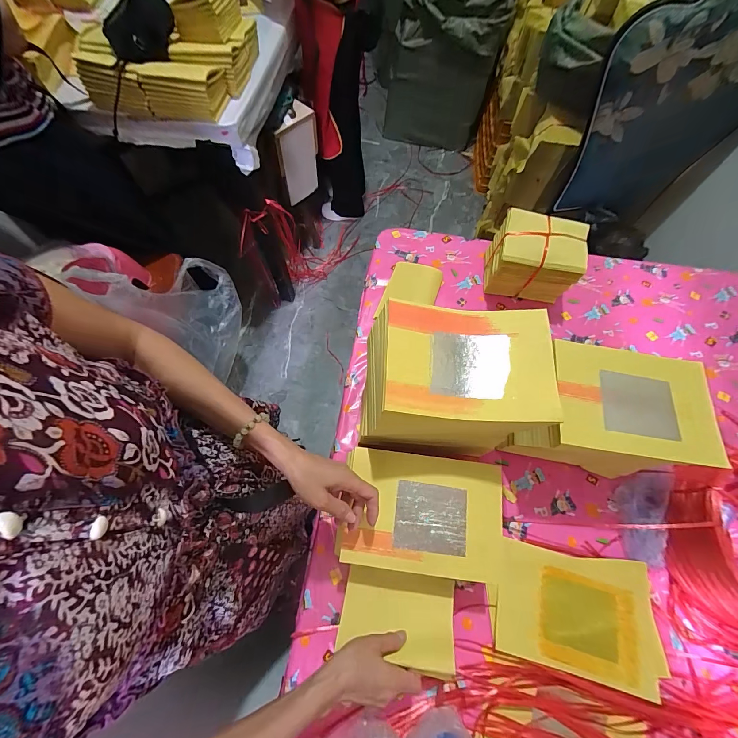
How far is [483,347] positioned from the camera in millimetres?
462

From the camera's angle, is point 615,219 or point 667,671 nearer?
point 667,671

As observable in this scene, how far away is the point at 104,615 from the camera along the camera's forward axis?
0.189m

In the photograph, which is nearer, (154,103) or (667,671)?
(667,671)

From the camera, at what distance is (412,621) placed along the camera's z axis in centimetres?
47.6

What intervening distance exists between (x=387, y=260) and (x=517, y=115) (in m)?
1.128

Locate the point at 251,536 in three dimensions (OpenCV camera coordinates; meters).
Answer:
(-0.143, 0.202, 0.402)

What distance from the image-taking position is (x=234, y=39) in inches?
33.69

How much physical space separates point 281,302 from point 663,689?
1603 millimetres

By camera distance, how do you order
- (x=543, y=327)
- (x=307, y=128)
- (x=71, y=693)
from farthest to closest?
(x=307, y=128) → (x=543, y=327) → (x=71, y=693)

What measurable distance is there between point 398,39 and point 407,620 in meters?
2.368

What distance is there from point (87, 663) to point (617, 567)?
0.692 meters

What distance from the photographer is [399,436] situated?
0.531 m

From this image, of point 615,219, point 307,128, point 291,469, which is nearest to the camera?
point 291,469

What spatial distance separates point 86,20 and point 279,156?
62.5 cm

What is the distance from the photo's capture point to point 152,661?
25.2 cm

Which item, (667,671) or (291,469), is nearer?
(291,469)

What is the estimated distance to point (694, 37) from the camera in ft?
2.618

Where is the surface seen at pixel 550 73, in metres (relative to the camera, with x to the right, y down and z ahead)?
(0.625, -1.020, 1.147)

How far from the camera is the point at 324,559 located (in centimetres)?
55.4

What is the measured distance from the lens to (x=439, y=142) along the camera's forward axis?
6.236 feet

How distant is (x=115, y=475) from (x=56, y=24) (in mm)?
1460

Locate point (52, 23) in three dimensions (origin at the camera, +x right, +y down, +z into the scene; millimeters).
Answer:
(-892, -975, 938)
